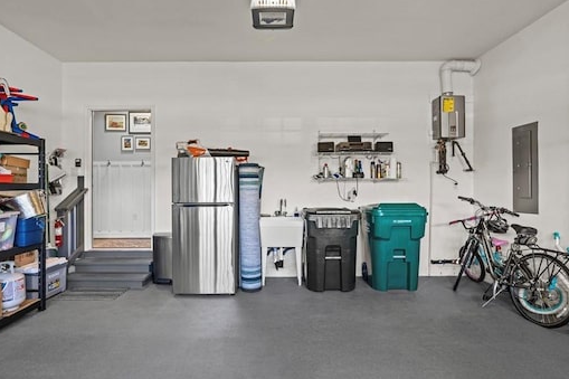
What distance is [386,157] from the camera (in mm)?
4965

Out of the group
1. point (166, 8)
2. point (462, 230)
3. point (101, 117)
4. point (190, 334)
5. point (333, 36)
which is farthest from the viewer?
point (101, 117)

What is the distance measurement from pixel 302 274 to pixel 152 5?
3439 mm

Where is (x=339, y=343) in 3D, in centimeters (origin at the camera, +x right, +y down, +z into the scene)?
(42, 120, 276)

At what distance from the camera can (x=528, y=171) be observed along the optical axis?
3.90m

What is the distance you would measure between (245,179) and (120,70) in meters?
2.48

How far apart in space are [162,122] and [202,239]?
192 centimetres

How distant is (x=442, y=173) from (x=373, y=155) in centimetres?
95

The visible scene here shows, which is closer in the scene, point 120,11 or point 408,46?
point 120,11

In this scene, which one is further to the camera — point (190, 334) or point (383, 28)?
point (383, 28)

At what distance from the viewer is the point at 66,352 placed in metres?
2.55

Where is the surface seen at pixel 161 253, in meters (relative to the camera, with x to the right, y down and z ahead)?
(-1.56, 0.81, 4.45)

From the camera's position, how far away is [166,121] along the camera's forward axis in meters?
4.91

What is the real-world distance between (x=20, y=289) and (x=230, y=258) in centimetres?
198

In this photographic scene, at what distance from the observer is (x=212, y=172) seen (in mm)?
3974

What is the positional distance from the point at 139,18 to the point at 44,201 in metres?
2.14

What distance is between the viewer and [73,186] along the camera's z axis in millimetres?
4873

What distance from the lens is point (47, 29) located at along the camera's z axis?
3897 millimetres

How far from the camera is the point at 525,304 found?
3.30m

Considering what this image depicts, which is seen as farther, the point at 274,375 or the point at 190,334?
the point at 190,334

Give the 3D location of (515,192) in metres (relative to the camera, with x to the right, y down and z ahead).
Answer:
(2.61, 0.04, 4.11)

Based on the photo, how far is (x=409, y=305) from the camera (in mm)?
3681

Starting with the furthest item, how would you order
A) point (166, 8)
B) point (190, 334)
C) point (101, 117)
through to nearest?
point (101, 117), point (166, 8), point (190, 334)
